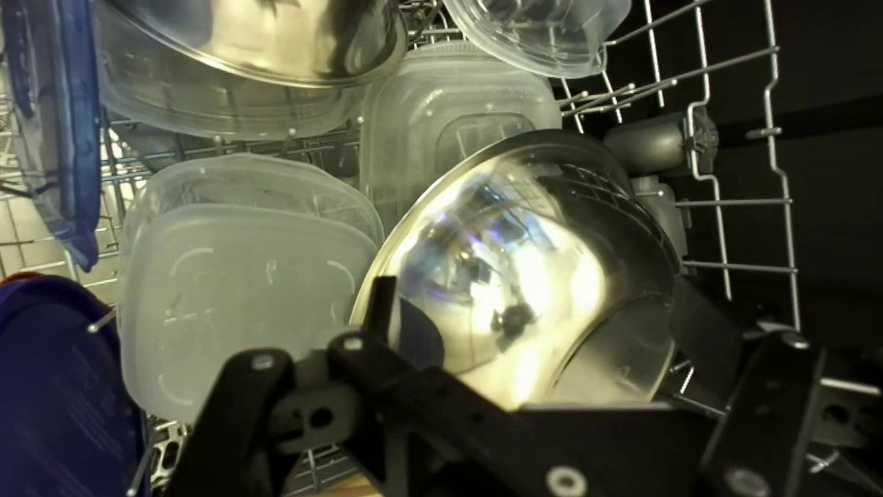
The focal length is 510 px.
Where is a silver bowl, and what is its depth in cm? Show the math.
Position in the image: (311, 43)
Endpoints: (165, 43), (405, 43)
Size in pixels = 405 − 165 = 240 px
True size ≈ 14.4 cm
Depth = focal length × true size ÷ size in pixels = 510 × 14.4 ÷ 240 = 30.6 cm
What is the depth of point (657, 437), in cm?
8.9
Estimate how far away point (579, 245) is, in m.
0.306
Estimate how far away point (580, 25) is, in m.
0.402
